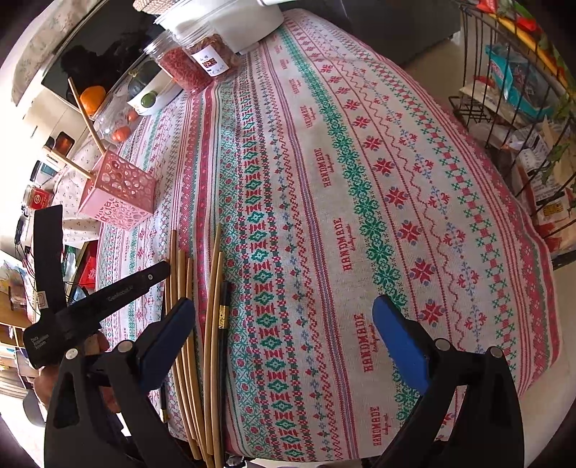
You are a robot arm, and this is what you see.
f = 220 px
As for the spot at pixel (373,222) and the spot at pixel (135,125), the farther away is the spot at pixel (135,125).
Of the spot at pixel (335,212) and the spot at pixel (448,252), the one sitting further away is the spot at pixel (335,212).
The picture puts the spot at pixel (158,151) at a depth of 0.33 metres.
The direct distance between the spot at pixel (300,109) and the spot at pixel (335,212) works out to 0.14 metres.
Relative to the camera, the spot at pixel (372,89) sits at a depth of 0.19 metres.
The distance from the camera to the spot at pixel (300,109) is 0.22 metres.
